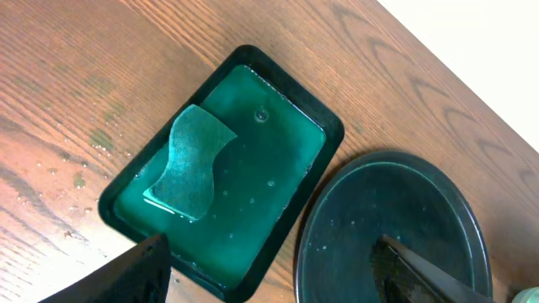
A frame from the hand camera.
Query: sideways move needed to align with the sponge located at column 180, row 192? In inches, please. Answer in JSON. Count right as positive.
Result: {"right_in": -3.8}
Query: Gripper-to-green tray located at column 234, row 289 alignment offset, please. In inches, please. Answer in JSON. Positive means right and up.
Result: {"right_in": -1.7, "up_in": -8.4}
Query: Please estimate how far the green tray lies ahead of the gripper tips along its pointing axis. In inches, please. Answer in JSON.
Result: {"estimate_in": 5.7}
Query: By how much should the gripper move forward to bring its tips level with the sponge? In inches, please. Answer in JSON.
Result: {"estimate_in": 6.7}
